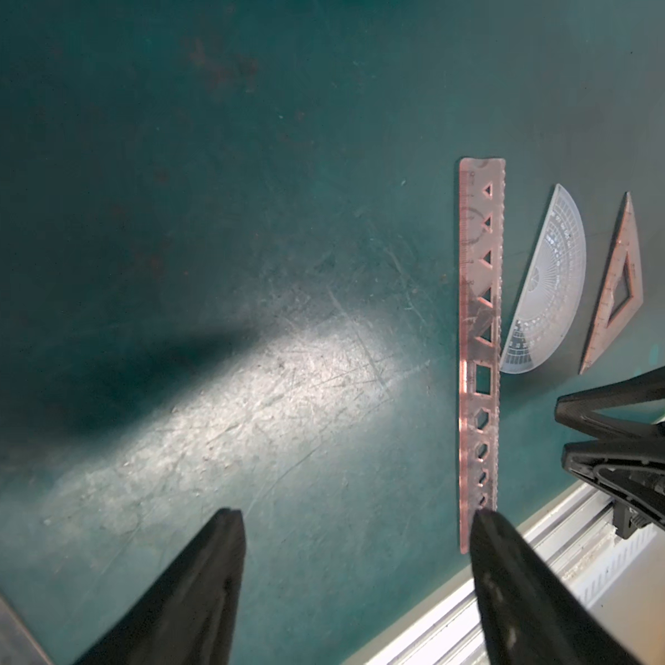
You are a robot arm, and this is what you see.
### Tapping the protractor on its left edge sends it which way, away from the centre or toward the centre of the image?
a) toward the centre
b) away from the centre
b

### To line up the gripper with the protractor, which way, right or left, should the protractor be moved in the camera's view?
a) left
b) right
a

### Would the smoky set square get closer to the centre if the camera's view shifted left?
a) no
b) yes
a

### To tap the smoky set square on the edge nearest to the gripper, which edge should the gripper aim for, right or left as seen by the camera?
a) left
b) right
a

